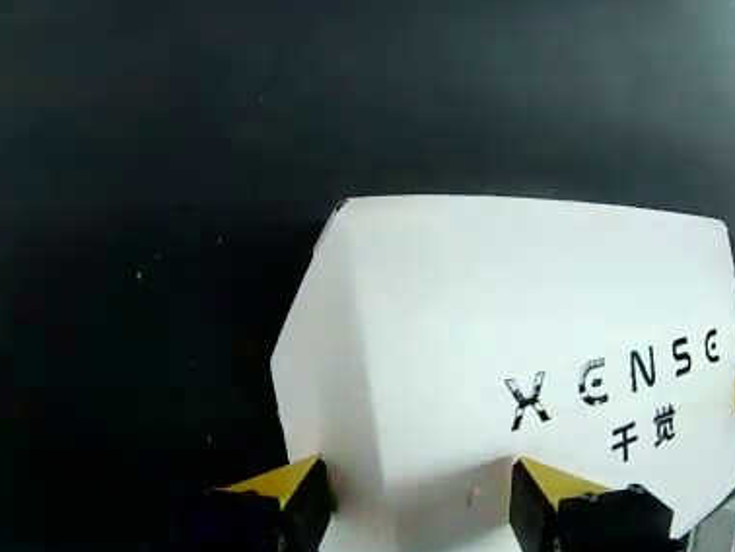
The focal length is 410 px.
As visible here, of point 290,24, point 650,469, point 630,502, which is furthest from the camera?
point 290,24

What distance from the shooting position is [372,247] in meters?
0.099

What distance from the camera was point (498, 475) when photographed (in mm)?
99

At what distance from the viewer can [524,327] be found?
10.7cm

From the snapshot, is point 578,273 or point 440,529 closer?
point 440,529

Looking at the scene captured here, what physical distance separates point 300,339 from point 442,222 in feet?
0.168

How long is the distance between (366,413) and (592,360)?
0.073 meters

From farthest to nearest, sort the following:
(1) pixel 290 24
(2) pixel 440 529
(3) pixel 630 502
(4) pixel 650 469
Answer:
(1) pixel 290 24
(4) pixel 650 469
(2) pixel 440 529
(3) pixel 630 502

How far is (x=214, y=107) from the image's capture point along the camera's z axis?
13.8 cm

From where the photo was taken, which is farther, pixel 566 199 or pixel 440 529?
pixel 566 199

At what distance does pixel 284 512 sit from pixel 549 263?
3.87 inches

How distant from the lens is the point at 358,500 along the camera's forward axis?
9.9 cm

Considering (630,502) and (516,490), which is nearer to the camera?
(630,502)

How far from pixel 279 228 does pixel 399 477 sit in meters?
0.088

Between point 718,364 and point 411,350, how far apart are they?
158 millimetres

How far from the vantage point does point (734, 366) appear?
0.142 meters

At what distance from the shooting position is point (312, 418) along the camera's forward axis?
113 mm

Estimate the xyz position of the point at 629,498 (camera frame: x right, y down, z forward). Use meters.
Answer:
(0.056, 0.048, 0.067)

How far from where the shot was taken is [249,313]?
131mm

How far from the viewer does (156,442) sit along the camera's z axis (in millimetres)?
117

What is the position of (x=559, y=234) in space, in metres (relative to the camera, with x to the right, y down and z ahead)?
(0.058, -0.014, 0.116)

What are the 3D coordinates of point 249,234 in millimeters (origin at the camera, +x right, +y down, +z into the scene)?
(-40, -15, 135)

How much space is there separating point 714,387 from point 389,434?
0.159m
